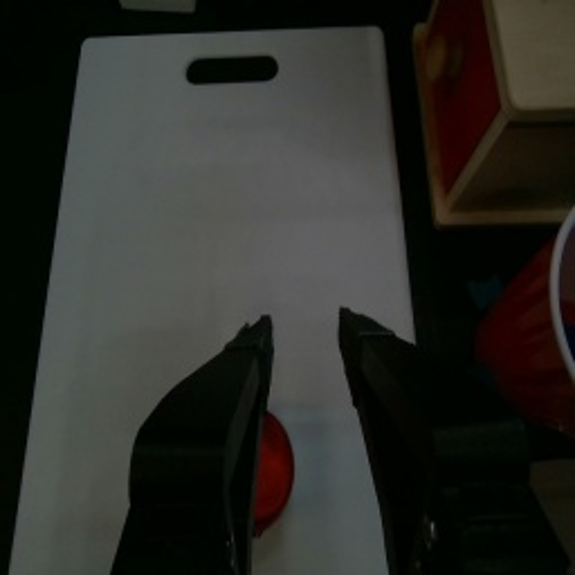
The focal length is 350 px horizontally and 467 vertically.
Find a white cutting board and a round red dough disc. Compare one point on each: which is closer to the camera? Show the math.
White cutting board: pixel (225, 225), depth ≈ 24.8 cm
Round red dough disc: pixel (266, 468), depth ≈ 18.4 cm
Depths: 18.4 < 24.8
Answer: round red dough disc
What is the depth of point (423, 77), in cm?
25.8
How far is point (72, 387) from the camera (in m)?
0.226
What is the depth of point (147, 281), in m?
0.241
